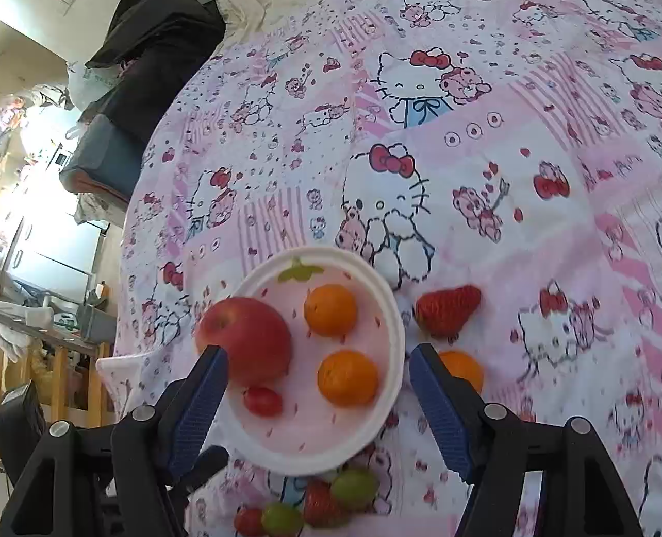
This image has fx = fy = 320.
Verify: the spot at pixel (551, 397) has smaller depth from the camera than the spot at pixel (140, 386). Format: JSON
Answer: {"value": true}
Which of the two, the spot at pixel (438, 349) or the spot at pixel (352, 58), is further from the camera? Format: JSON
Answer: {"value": "spot at pixel (352, 58)"}
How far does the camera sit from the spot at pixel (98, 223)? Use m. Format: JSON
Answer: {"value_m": 2.218}
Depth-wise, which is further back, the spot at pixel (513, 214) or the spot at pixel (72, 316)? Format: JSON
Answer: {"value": "spot at pixel (72, 316)"}
